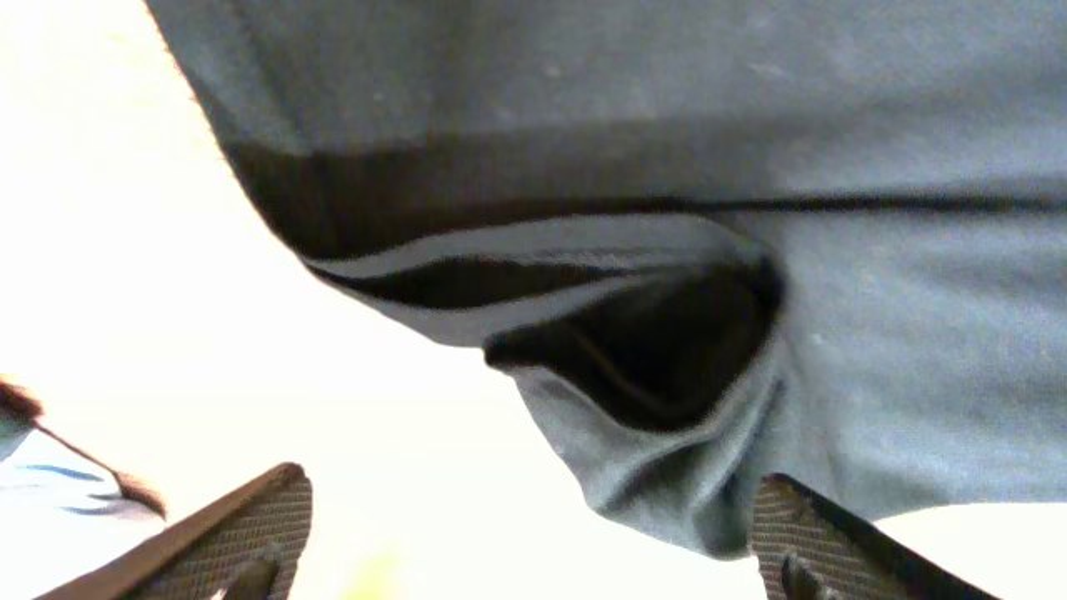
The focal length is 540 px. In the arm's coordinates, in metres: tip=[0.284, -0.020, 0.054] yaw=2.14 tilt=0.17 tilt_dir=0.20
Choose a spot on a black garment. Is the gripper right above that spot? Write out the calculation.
Black garment: pixel (702, 200)
Going straight down, the gripper lands at: (546, 299)
Offset right in the picture ≈ 0.037 m
Offset up in the picture ≈ 0.028 m
Picture right, in the arm's axes = (cos(yaw), sin(yaw)) = (cos(2.14), sin(2.14)) = (-0.539, 0.842)
Picture up, in the arm's axes = (-sin(yaw), cos(yaw)) = (-0.842, -0.539)
Move = offset right × picture right + offset up × picture up = 0.037 × (-0.539, 0.842) + 0.028 × (-0.842, -0.539) = (-0.044, 0.016) m
Goal = tip + move = (0.284, -0.020) + (-0.044, 0.016) = (0.240, -0.004) m
Length of the move = √((-0.044)² + 0.016²) = 0.047 m
Lined up (within 0.02 m)? 0.047 ≥ 0.02, so no
